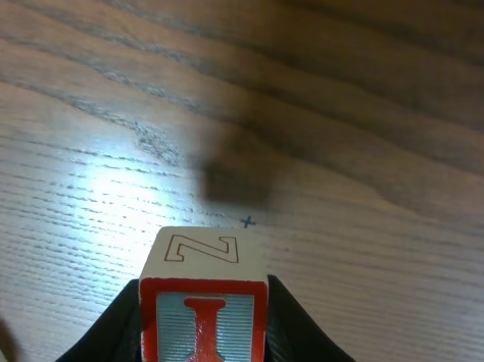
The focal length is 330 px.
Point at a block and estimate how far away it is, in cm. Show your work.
Location: (203, 280)
Endpoints: (140, 297), (267, 297)
Apparent size = 267 - 140 = 127 px
Actual size ≈ 2.9 cm
Distance from the camera = focal length * actual size / apparent size = 330 * 2.9 / 127 = 7.5 cm
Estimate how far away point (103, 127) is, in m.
0.12
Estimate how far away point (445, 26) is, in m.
0.10
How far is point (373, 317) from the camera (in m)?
0.15
